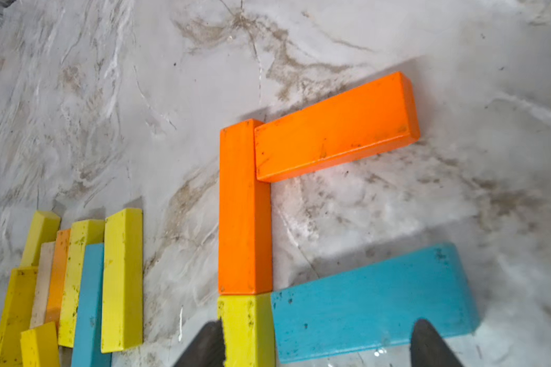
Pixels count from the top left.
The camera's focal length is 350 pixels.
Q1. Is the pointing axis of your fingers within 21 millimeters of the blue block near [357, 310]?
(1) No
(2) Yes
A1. 1

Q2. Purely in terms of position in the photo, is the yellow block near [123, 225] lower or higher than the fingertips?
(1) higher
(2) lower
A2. 1

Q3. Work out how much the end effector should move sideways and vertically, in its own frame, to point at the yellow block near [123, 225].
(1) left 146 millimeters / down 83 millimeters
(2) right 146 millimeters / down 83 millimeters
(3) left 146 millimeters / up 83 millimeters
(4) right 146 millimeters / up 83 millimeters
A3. 1

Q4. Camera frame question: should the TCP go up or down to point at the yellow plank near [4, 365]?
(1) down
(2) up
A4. 1

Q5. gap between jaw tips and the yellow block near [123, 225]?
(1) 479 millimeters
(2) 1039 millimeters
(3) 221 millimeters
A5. 3

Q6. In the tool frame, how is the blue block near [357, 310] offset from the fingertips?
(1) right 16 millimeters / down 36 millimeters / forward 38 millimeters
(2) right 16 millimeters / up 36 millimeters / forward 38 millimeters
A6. 1

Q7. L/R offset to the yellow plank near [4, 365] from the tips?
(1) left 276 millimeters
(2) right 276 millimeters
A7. 1

